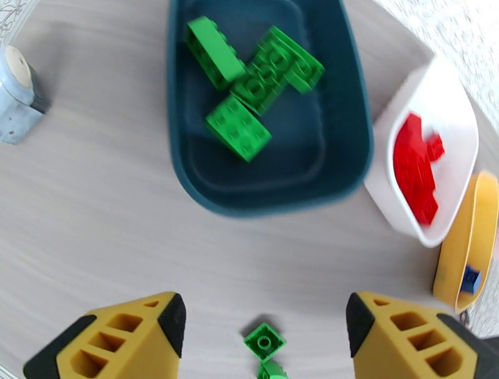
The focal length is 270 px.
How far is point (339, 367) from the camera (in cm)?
28.4
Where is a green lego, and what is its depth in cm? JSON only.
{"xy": [231, 121], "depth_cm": 20.8}
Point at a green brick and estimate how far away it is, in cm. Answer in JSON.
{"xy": [264, 341], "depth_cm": 23.2}
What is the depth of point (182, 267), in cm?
21.9
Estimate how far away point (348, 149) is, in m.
0.23
